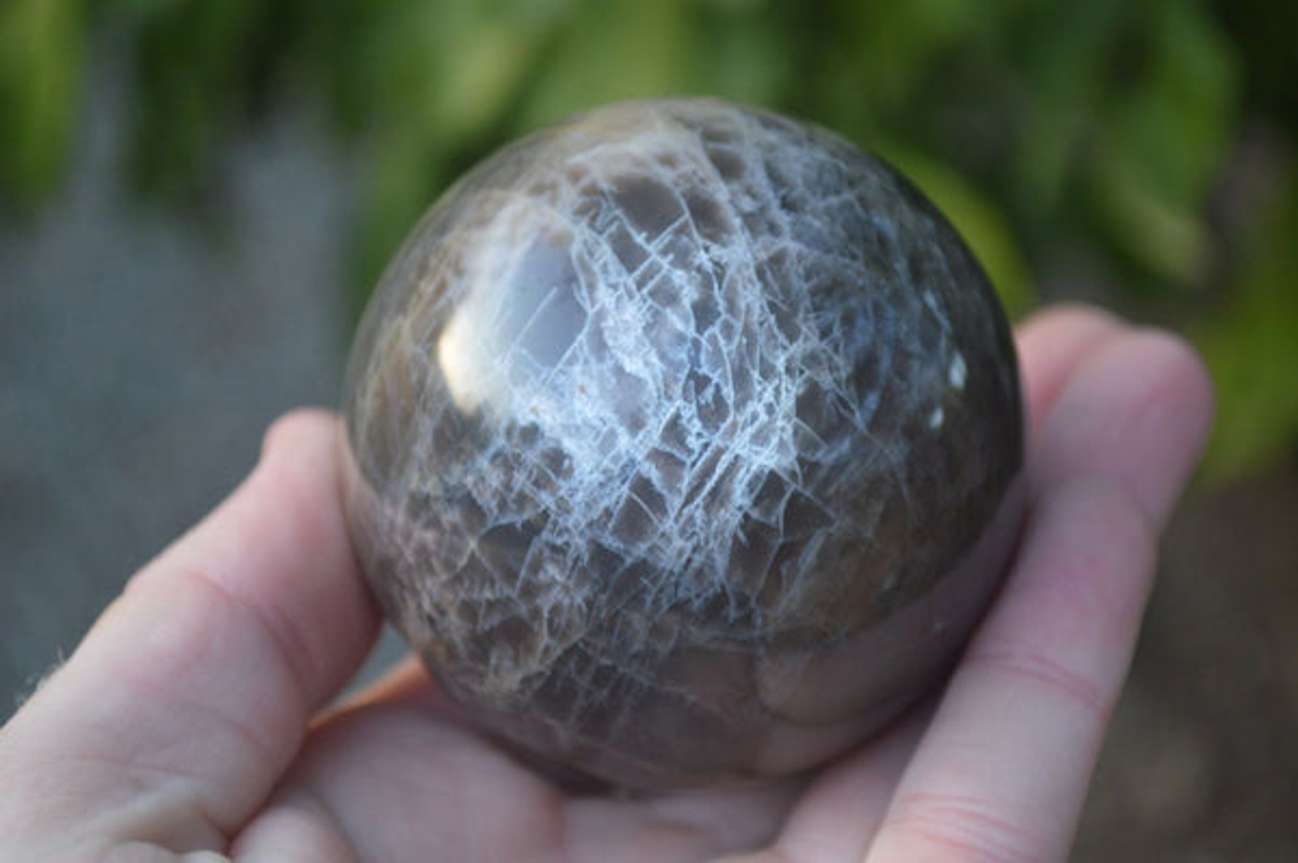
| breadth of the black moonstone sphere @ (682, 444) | 6 centimetres |
